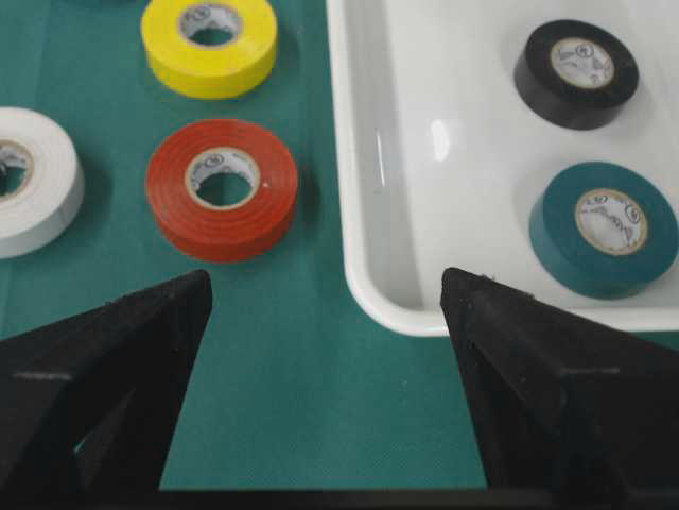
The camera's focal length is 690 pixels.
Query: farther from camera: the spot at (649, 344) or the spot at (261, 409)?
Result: the spot at (261, 409)
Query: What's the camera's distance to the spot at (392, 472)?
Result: 0.293 metres
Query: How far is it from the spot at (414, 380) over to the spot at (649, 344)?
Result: 0.216 metres
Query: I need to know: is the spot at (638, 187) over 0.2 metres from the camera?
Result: yes
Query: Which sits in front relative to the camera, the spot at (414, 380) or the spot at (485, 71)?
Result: the spot at (414, 380)
